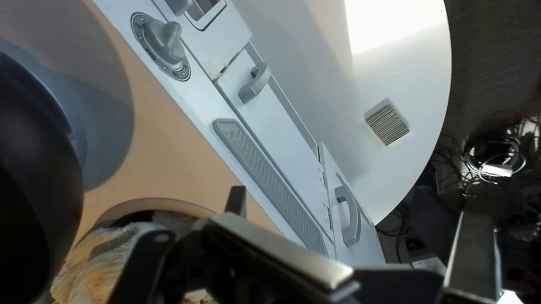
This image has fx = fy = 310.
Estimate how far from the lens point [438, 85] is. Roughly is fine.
It's 63cm away.
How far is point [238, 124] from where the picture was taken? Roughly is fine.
Around 29cm.
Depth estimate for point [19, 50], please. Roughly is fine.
Around 20cm.
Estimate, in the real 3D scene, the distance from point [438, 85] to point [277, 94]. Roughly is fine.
The distance is about 34cm.
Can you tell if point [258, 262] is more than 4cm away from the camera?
yep
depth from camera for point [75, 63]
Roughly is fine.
Maybe 20cm.
